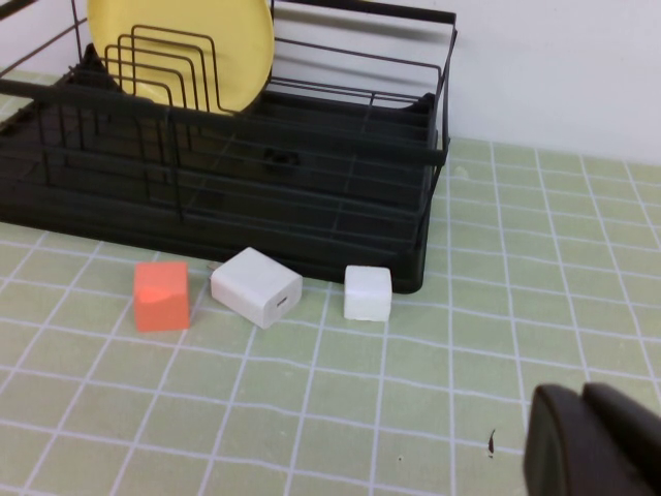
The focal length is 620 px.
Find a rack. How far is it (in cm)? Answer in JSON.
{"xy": [317, 176], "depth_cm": 60.6}
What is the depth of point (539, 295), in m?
0.541
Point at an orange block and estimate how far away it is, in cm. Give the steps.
Position in the image: (161, 281)
Edge pixels: (159, 263), (162, 330)
Apparent span = √((162 - 159)² + (330 - 263)²) = 67 px
Actual span ≈ 5.0 cm
Depth = focal length × actual span / apparent span = 620 × 5.0 / 67 = 46.3 cm
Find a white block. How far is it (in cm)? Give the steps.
Position in the image: (251, 283)
Edge pixels: (222, 265), (291, 308)
Apparent span = √((291 - 222)² + (308 - 265)²) = 81 px
Actual span ≈ 6.3 cm
Depth = focal length × actual span / apparent span = 620 × 6.3 / 81 = 48.2 cm
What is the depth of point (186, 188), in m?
0.562
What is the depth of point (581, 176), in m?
0.704
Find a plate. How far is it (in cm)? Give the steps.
Position in the image: (193, 54)
Edge pixels: (99, 56), (273, 56)
Apparent span = 273 - 99 = 174 px
Actual span ≈ 17.9 cm
Depth = focal length × actual span / apparent span = 620 × 17.9 / 174 = 63.8 cm
